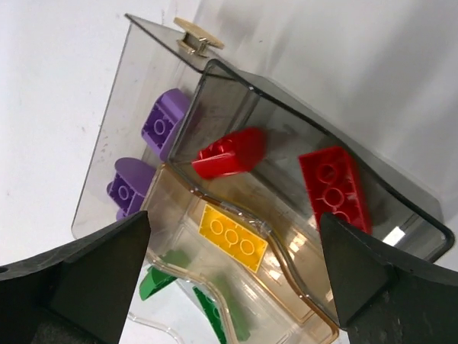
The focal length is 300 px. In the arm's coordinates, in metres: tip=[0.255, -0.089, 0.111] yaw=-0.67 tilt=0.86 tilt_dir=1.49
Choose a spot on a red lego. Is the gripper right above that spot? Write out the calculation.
Red lego: at (331, 175)
Spot straight below the gripper: (308, 186)
Gap right in the picture ≈ 0.026 m
Gap up in the picture ≈ 0.015 m
Picture right, in the arm's axes = (cos(yaw), sin(yaw)) = (cos(-0.67), sin(-0.67)) = (0.784, -0.621)
Picture up, in the arm's axes = (-sin(yaw), cos(yaw)) = (0.621, 0.784)
Move = gap right × picture right + gap up × picture up = 0.026 × (0.784, -0.621) + 0.015 × (0.621, 0.784) = (0.030, -0.004) m
Target = tip + move = (0.255, -0.089) + (0.030, -0.004) = (0.285, -0.093) m
Distance to move = √(0.030² + (-0.004)²) = 0.030 m
Lined up (within 0.02 m)? 0.030 ≥ 0.02, so no
